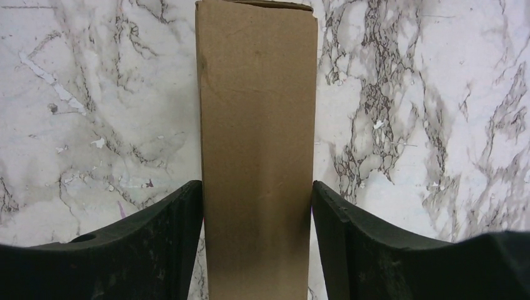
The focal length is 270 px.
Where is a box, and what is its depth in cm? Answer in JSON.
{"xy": [256, 34], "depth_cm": 11.1}
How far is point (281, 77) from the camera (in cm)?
11.7
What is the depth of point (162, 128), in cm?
20.4
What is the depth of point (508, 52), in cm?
24.1
